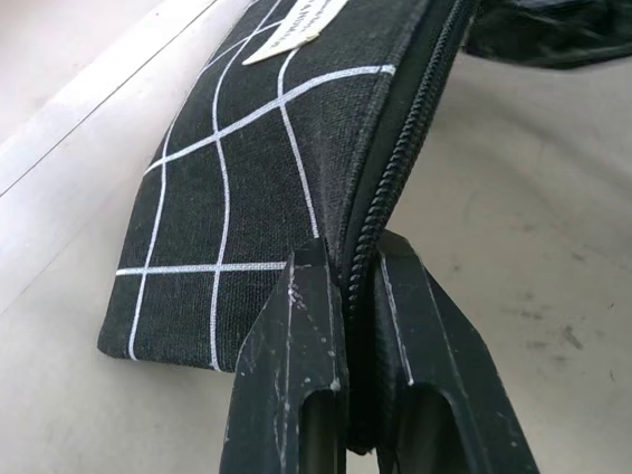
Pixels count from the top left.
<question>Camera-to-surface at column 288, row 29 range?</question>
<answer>5.7 inches</answer>
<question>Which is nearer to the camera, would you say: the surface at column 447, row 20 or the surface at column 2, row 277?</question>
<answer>the surface at column 447, row 20</answer>
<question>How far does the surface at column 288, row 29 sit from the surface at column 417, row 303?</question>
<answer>4.5 inches</answer>
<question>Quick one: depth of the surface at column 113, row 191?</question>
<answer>7.0 inches</answer>
